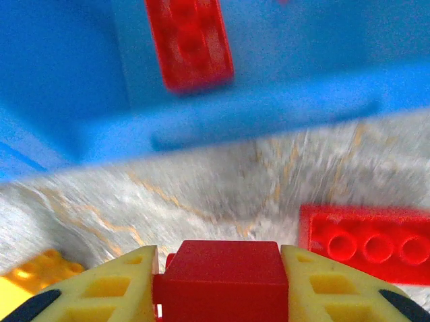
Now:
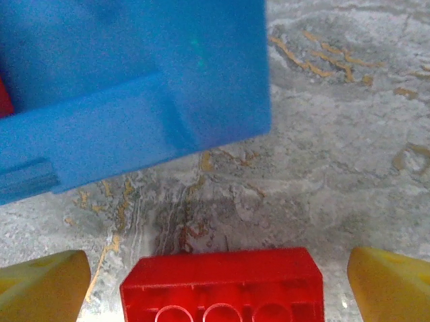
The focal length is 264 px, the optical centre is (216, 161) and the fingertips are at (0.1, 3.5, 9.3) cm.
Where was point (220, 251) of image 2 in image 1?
[358, 206]
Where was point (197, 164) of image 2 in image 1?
[350, 139]
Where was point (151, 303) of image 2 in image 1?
[324, 232]
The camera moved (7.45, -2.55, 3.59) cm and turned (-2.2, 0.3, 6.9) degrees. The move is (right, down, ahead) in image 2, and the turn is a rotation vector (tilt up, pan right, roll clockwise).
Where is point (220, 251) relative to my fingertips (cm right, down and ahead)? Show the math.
Match in image 1: (358, 206)
Lens distortion: small
Corrected for the turn = (358, 206) rotated by (2.2, -0.3, -6.9) degrees = (359, 178)
Shift in x = 359 - 220 = 139 px
Pixels from centre = 359 - 216 = 143 px
Depth = (focal length * move right - pixels from centre * move ahead) / shift = (264 * 7.45 - 143 * 3.59) / 139 = (1966.8 - 513.37) / 139 = 1453.43 / 139 = 10.5 cm
Right of the camera = (x - centre x) * depth / focal length = (220 - 216) * 10.5 / 264 = 0.2 cm
Down from the camera = (y - centre y) * depth / focal length = (251 - 161) * 10.5 / 264 = 3.6 cm
From the fingertips = (right, down, depth) - fingertips = (0.2, 3.6, 10.5) - (0.1, 3.5, 9.3) = (0.1, 0.1, 1.2) cm
Would closing now pinch that exact spot? maybe
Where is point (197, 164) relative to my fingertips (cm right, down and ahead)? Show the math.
Match in image 1: (350, 139)
Lens distortion: small
Corrected for the turn = (350, 139) rotated by (2.2, -0.3, -6.9) degrees = (345, 113)
Shift in x = 345 - 197 = 148 px
Pixels from centre = 345 - 216 = 129 px
Depth = (focal length * move right - pixels from centre * move ahead) / shift = (264 * 7.45 - 129 * 3.59) / 148 = (1966.8 - 463.11) / 148 = 1503.69 / 148 = 10.2 cm
Right of the camera = (x - centre x) * depth / focal length = (197 - 216) * 10.2 / 264 = -0.7 cm
Down from the camera = (y - centre y) * depth / focal length = (164 - 161) * 10.2 / 264 = 0.1 cm
From the fingertips = (right, down, depth) - fingertips = (-0.7, 0.1, 10.2) - (0.1, 3.5, 9.3) = (-0.8, -3.4, 0.9) cm
Would closing now pinch that exact spot? no
